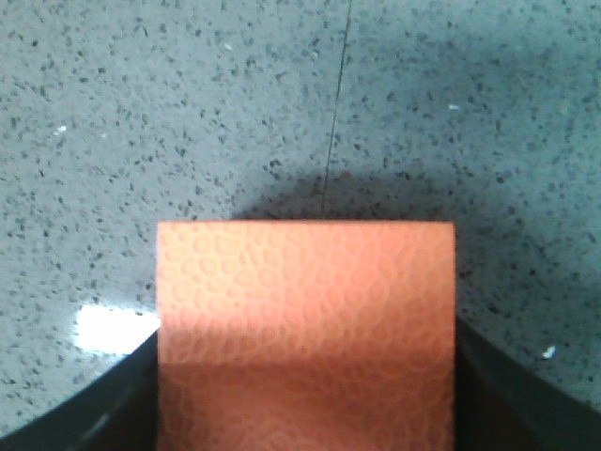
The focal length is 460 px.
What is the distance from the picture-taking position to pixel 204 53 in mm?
163

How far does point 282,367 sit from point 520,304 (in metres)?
0.10

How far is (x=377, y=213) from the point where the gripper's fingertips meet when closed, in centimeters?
5.6

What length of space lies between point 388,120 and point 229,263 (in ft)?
0.29

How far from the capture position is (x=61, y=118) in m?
0.17

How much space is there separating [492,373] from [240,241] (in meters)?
0.05

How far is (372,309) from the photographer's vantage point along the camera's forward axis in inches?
3.53

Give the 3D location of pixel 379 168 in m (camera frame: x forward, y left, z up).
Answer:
(0.156, -0.028, 0.016)

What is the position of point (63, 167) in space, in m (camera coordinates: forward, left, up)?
(0.165, 0.083, 0.017)

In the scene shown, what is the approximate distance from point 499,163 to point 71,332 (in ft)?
0.51

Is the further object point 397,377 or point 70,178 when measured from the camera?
point 70,178

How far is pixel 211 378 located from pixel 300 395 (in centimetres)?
1.8

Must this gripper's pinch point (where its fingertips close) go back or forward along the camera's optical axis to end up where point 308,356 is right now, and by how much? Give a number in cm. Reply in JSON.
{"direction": "back", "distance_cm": 2.7}

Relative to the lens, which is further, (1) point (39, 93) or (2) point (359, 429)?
(1) point (39, 93)

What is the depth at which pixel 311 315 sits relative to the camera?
0.294 feet

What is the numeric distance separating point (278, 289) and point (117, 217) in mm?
95

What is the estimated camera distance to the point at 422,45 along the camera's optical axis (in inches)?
6.16

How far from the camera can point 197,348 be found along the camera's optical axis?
9.0cm

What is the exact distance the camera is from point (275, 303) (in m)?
0.09

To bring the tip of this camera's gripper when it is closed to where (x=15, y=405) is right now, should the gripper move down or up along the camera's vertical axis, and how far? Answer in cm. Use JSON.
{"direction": "down", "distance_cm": 3.5}

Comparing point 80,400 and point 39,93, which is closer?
point 80,400

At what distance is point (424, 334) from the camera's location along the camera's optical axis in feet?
0.29

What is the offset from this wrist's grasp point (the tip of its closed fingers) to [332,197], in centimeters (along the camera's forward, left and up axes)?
(4.1, -0.9, 3.8)

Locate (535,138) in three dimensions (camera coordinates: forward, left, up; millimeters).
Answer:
(153, -78, 25)

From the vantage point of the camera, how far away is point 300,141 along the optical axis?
0.16 meters
